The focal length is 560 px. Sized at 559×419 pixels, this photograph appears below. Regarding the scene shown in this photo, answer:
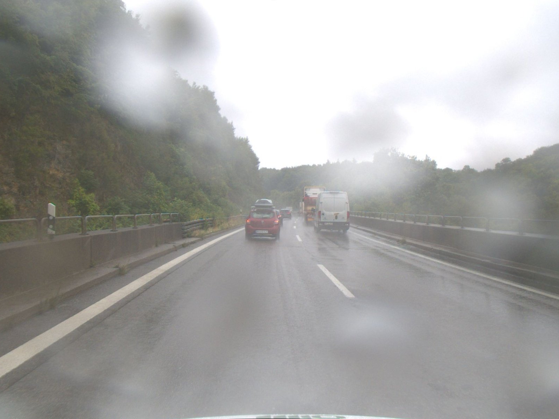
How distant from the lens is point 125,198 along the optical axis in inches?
1331

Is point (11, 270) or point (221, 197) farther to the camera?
point (221, 197)

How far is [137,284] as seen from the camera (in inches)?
442

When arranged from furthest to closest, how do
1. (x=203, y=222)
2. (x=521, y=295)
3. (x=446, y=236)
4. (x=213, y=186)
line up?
(x=213, y=186)
(x=203, y=222)
(x=446, y=236)
(x=521, y=295)

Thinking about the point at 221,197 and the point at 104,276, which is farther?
the point at 221,197

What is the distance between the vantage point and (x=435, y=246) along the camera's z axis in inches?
847

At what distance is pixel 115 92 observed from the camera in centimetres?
4178

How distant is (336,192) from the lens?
3437 centimetres

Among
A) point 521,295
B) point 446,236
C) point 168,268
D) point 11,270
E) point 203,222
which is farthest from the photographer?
point 203,222

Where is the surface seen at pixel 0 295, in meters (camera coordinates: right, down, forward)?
(-4.01, 1.18, 8.07)

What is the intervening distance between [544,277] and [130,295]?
9139 mm

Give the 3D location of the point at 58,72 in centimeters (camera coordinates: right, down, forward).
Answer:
(-1285, -760, 3260)

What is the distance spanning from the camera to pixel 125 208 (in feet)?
106

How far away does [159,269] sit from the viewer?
13.6m

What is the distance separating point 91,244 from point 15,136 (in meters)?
18.2

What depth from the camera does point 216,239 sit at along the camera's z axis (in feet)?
90.3

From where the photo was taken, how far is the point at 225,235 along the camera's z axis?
103 feet

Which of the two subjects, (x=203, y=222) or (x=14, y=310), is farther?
(x=203, y=222)

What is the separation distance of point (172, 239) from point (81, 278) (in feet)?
41.5

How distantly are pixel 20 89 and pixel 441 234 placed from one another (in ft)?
74.4

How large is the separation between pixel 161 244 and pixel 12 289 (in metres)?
12.0

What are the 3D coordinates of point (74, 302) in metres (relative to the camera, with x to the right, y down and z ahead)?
(-3.33, 1.45, 9.16)

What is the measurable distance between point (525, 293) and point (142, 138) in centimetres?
3813
